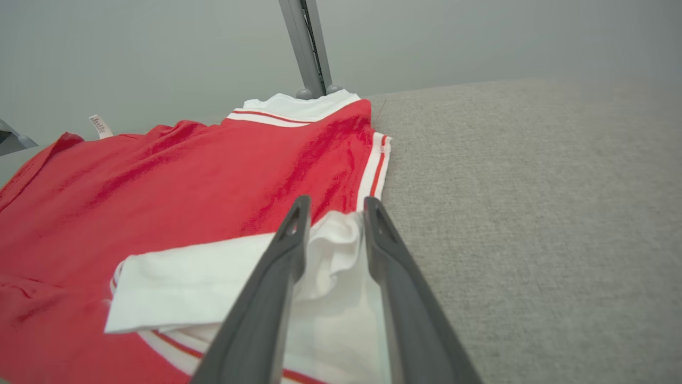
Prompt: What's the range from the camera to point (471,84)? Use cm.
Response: Around 28.0 centimetres.

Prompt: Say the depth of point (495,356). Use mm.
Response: I'd estimate 110 millimetres.

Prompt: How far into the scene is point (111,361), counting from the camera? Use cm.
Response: It's about 12.2 centimetres away.

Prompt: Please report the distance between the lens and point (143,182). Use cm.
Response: About 22.1 centimetres.

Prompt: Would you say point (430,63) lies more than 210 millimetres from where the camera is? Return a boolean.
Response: true

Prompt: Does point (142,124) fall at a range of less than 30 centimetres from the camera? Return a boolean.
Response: false

